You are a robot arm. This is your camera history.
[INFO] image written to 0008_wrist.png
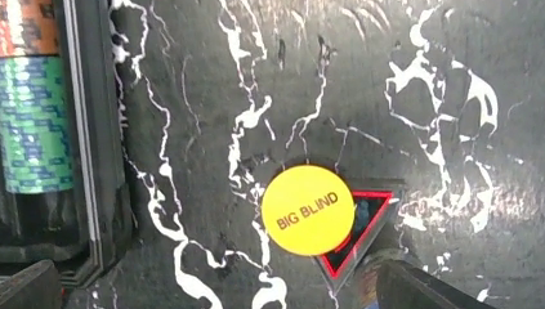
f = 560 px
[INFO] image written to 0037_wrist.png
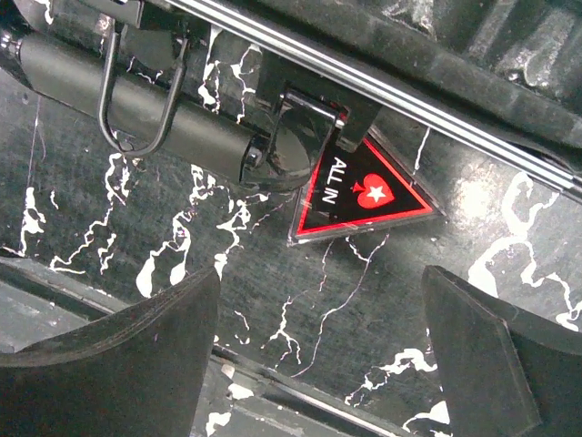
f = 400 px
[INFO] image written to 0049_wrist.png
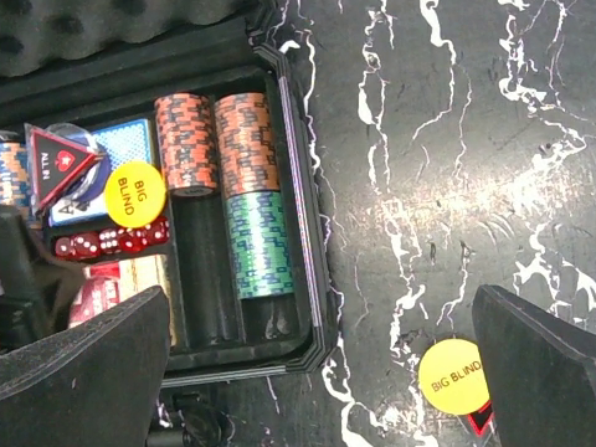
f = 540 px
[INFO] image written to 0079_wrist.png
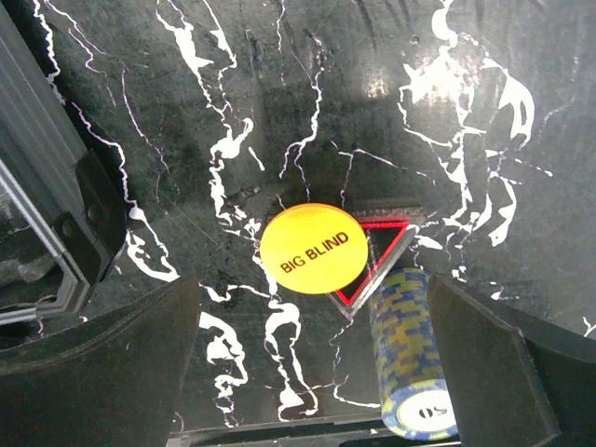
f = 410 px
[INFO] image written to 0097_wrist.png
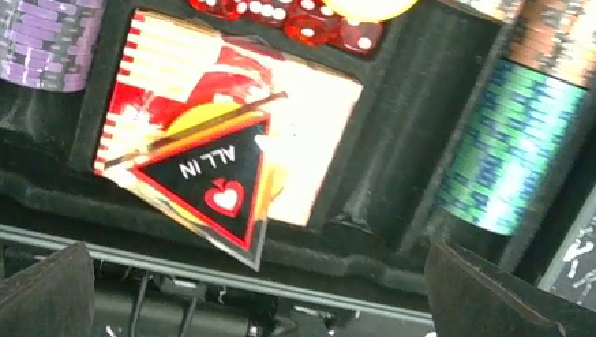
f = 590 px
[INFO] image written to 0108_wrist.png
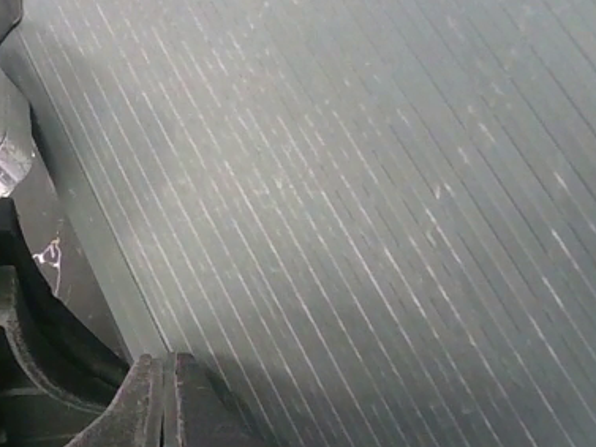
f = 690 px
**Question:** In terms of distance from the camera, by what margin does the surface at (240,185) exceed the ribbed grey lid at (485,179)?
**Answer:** 2.4 cm

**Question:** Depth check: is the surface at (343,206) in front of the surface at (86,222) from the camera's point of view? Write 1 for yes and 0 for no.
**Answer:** 1

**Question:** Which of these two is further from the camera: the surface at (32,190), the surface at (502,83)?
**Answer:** the surface at (32,190)

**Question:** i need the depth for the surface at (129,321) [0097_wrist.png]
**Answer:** 26.5 cm

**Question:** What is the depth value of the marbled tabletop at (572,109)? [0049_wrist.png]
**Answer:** 34.7 cm

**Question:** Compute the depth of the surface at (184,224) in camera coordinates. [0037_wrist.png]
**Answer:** 19.4 cm

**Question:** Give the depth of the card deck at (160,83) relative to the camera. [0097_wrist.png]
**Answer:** 21.7 cm

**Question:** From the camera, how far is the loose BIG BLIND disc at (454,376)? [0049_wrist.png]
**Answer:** 34.0 cm

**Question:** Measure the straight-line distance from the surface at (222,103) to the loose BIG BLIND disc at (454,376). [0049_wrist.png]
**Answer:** 23.6 cm

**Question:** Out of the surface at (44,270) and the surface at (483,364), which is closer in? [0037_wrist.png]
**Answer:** the surface at (483,364)

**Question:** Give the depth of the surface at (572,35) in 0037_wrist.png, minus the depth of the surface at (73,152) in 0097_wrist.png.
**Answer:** -10.9 cm

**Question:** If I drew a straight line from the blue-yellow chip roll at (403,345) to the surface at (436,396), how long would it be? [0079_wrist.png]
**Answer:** 2.3 cm

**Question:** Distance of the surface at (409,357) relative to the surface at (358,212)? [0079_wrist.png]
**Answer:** 6.5 cm

